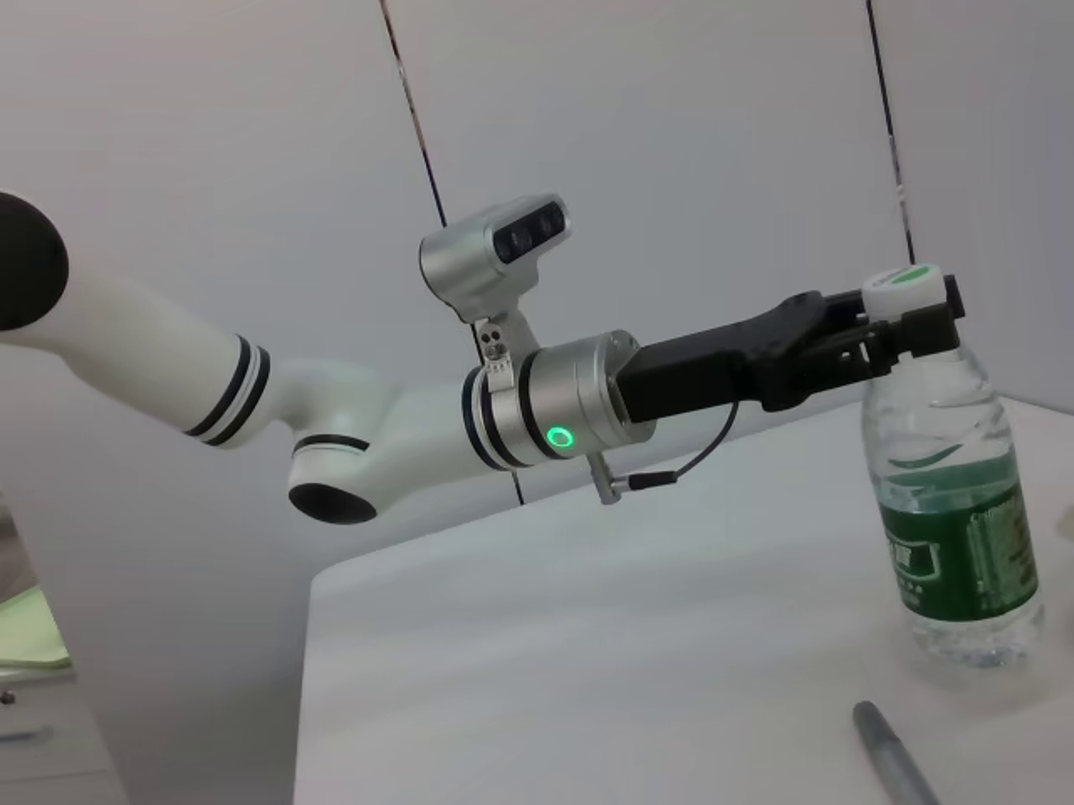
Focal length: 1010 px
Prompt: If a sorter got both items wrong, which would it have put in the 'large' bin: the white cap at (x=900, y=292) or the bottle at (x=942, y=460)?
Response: the white cap

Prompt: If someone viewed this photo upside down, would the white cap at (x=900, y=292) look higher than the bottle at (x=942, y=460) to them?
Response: no

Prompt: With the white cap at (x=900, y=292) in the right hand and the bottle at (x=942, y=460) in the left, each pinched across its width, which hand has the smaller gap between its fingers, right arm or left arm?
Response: right arm

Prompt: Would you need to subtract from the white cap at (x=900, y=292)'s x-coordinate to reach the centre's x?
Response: yes

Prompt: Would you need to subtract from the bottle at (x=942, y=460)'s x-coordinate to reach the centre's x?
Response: yes

